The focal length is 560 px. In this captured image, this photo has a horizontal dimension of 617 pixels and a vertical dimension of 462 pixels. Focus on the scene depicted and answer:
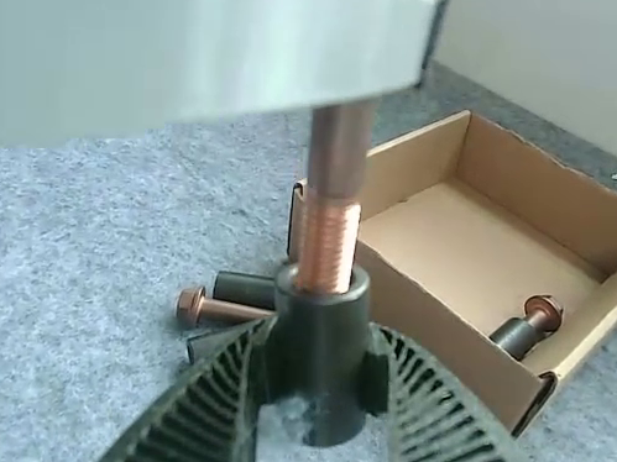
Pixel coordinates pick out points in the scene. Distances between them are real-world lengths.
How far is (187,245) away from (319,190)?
0.751 feet

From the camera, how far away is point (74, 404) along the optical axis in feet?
0.78

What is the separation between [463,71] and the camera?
52.7 centimetres

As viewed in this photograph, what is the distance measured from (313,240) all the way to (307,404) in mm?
35

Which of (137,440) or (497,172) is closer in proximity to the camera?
(137,440)

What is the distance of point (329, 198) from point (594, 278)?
0.932 feet

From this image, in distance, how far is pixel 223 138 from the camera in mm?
402

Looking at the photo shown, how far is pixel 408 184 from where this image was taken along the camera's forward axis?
35.5cm

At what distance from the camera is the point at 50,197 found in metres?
0.34

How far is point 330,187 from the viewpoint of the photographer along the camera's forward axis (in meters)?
0.10

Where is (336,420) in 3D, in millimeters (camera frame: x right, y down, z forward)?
(6, 38, 113)

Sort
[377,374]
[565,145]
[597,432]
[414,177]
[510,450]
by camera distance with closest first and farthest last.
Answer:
1. [510,450]
2. [377,374]
3. [597,432]
4. [414,177]
5. [565,145]

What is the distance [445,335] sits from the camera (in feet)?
0.77

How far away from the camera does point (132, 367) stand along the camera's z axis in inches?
9.98

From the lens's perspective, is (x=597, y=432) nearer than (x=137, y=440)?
No

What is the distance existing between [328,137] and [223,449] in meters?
0.05

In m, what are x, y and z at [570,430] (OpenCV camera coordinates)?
(0.119, 0.091, 0.247)

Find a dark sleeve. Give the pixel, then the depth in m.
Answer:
(319, 315), 0.103 m
